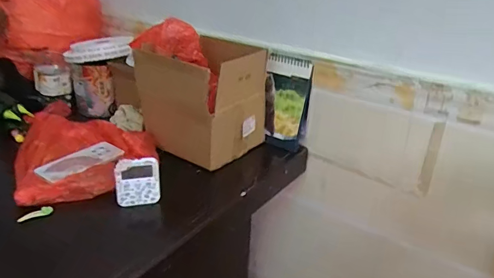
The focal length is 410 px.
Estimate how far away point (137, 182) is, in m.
0.713
